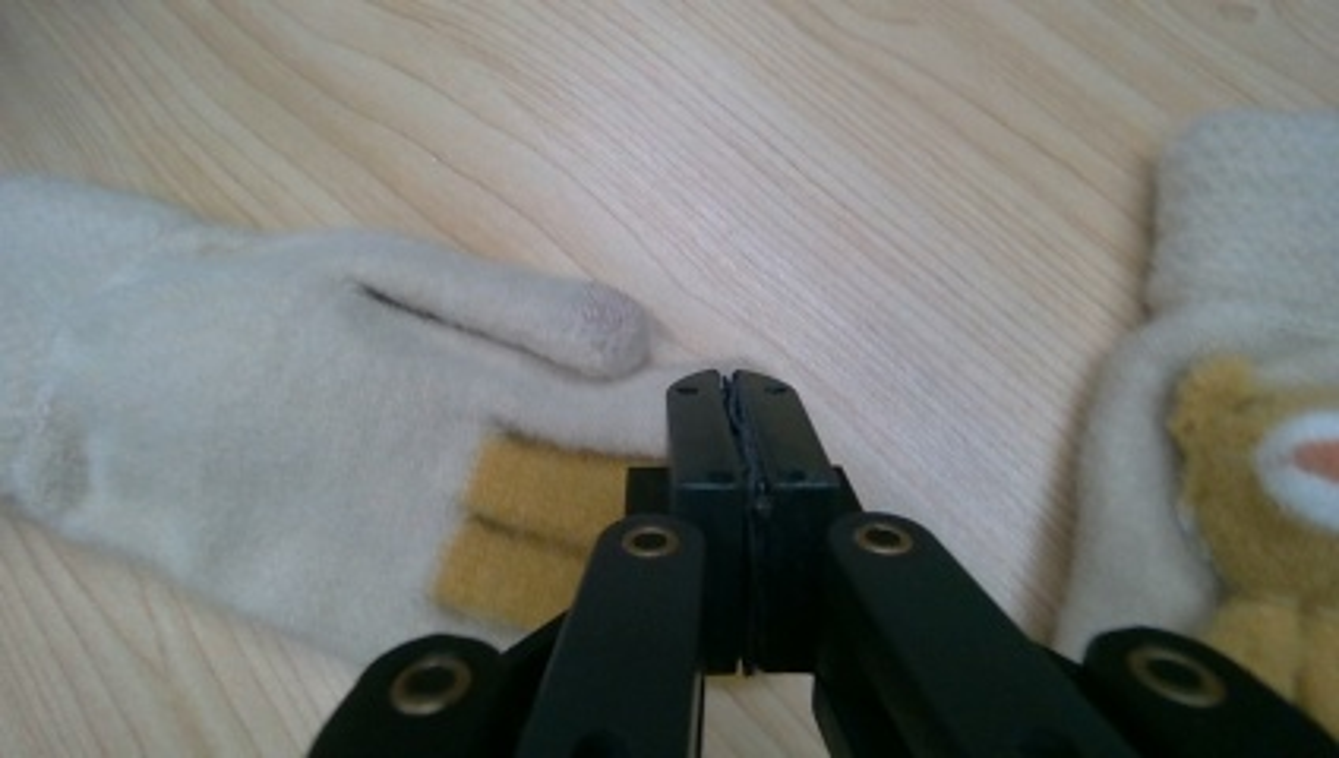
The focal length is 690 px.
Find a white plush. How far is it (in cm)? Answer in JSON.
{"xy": [1242, 276], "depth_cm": 13.9}
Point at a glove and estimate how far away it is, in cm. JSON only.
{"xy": [266, 383], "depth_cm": 13.2}
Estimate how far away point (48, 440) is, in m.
0.135
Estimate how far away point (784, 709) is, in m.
0.132
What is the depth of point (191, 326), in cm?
13.4
